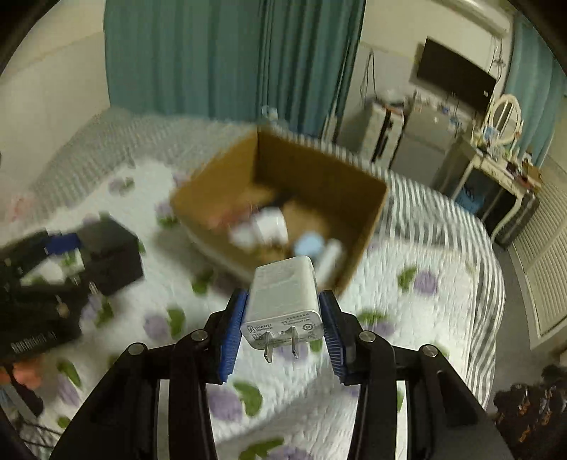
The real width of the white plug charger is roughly thirty-five millimetres.
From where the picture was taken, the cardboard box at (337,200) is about three hundred forty-three millimetres away.
